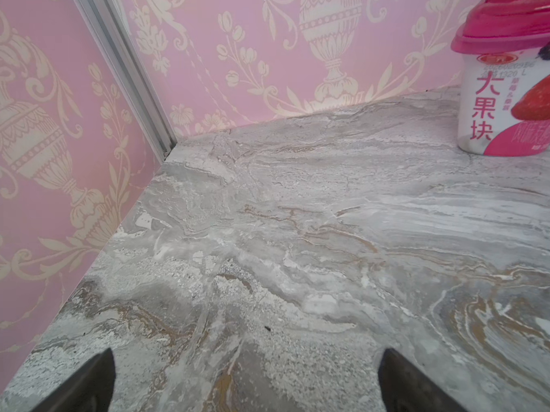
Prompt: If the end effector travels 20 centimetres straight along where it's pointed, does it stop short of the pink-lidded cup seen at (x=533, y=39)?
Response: no

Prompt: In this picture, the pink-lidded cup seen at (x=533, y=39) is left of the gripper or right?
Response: Right, no doubt.

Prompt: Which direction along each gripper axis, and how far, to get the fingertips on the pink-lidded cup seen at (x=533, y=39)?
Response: It's 19.4 centimetres right, 10.1 centimetres up and 14.5 centimetres forward in the gripper's frame.

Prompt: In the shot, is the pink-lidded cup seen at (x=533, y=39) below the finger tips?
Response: No.

